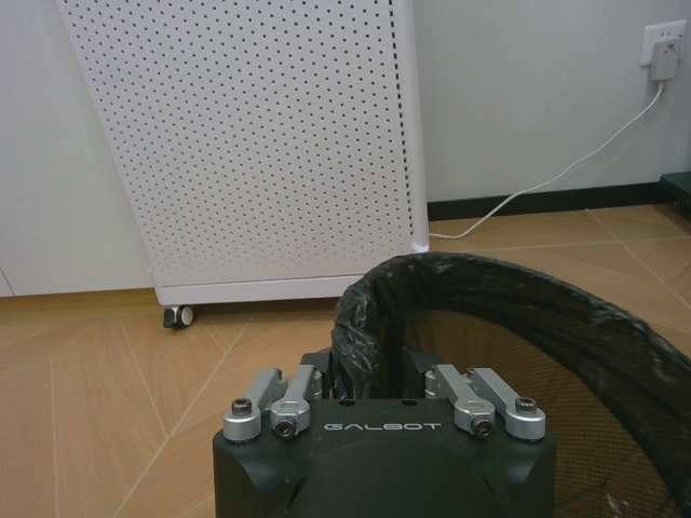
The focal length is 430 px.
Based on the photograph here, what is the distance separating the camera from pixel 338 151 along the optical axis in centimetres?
68.4

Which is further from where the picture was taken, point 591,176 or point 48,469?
point 591,176

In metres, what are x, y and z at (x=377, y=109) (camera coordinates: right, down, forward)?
(0.045, -0.240, 0.648)

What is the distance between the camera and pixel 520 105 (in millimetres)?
1095

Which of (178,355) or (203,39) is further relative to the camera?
(178,355)

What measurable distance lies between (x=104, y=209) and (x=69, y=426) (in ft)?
1.357

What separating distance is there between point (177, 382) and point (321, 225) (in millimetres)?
368

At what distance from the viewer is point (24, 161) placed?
0.832 metres

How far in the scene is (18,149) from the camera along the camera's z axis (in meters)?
0.823

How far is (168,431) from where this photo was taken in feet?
2.056

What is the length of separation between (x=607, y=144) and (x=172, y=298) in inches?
44.32

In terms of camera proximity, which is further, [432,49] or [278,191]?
[432,49]

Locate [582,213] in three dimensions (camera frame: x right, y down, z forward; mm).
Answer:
(640, -145, 1151)

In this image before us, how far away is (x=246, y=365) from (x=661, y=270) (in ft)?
2.688

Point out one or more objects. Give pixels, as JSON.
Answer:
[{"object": "bin", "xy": [518, 357]}]

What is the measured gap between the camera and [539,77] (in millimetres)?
1060

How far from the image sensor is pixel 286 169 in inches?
27.91

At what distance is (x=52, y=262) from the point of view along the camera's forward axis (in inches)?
36.62
